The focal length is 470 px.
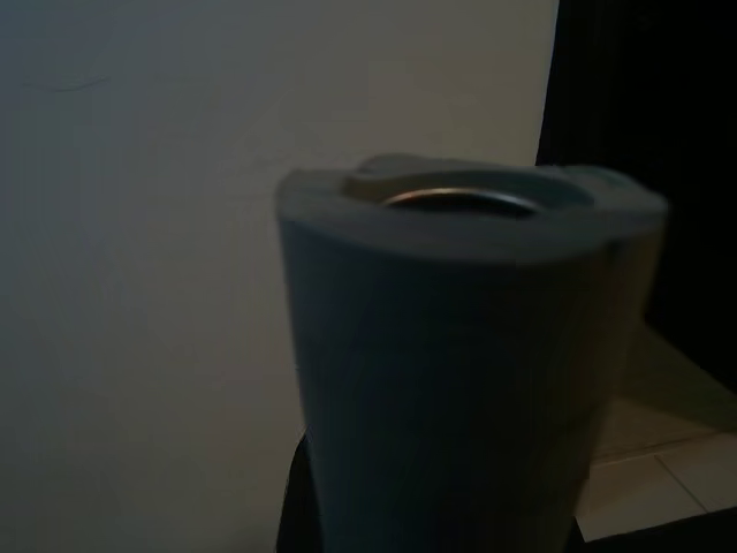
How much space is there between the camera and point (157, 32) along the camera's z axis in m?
0.306

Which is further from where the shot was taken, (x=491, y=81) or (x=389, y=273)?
(x=491, y=81)

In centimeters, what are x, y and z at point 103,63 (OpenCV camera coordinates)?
(-17.8, -13.8, 30.9)

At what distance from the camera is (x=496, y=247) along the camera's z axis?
10.7cm

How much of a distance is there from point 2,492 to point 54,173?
1.097 feet

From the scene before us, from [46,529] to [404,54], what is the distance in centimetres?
57.5

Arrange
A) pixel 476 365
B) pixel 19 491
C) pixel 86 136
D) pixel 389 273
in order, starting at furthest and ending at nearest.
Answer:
pixel 19 491, pixel 86 136, pixel 389 273, pixel 476 365

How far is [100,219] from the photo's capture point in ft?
1.179

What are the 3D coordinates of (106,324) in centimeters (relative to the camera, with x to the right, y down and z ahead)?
(-22.7, 4.6, 40.0)

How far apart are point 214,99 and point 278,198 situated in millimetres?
86

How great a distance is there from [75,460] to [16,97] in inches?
13.29

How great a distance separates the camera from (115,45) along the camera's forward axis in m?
0.305

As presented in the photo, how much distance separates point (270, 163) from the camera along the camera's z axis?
0.361 metres

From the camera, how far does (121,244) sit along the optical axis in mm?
372

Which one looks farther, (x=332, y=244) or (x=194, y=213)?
(x=194, y=213)

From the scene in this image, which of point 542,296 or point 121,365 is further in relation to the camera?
point 121,365

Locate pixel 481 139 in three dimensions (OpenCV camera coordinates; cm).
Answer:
(9.1, -10.6, 37.7)

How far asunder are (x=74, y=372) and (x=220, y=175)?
229 mm

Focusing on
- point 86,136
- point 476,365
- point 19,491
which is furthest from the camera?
point 19,491

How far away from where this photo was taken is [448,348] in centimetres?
8.0

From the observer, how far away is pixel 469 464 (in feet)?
0.262

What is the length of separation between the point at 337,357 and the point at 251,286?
0.298 metres

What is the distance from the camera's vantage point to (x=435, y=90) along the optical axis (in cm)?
35.4
